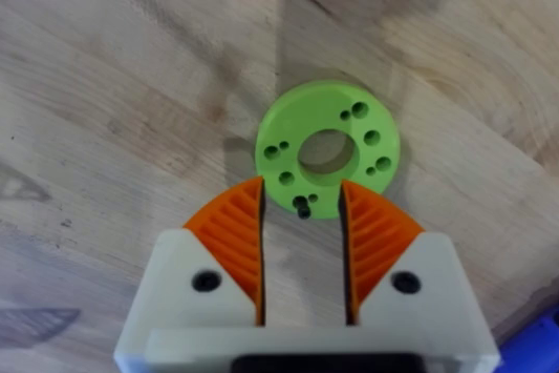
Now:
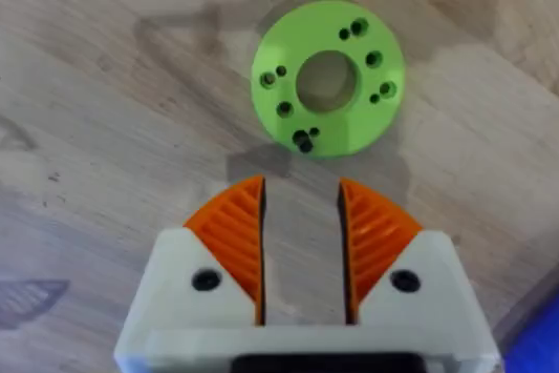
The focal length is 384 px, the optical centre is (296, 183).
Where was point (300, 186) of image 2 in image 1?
[297, 235]
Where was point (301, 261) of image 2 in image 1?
[295, 297]
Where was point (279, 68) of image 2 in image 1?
[282, 143]
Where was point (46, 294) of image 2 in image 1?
[60, 320]
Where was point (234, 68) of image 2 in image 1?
[239, 134]
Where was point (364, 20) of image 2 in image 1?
[364, 104]
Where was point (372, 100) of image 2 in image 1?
[369, 172]
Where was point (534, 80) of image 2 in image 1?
[520, 150]
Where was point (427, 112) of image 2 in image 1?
[418, 175]
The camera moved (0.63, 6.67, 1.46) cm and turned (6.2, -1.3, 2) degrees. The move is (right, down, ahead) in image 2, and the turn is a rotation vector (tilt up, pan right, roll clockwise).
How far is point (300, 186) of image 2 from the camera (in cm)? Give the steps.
Match in image 1: (297, 235)
Lens distortion: small
Without the rotation = (297, 235) rotated by (-6.2, 1.3, -2) degrees = (308, 278)
Parallax in y = 278 - 186 = 92 px
Pixels from centre = 278 - 183 = 95 px
Depth = (focal length * move down - pixels from centre * move ahead) / parallax = (384 * 6.67 - 95 * 1.46) / 92 = (2561.28 - 138.7) / 92 = 2422.58 / 92 = 26.3 cm
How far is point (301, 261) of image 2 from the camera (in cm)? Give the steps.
Match in image 1: (295, 297)
Lens distortion: small
Without the rotation = (295, 297) rotated by (-6.2, 1.3, -2) degrees = (309, 344)
Parallax in y = 344 - 261 = 83 px
Pixels from centre = 344 - 183 = 161 px
Depth = (focal length * move down - pixels from centre * move ahead) / parallax = (384 * 6.67 - 161 * 1.46) / 83 = (2561.28 - 235.06) / 83 = 2326.22 / 83 = 28.0 cm
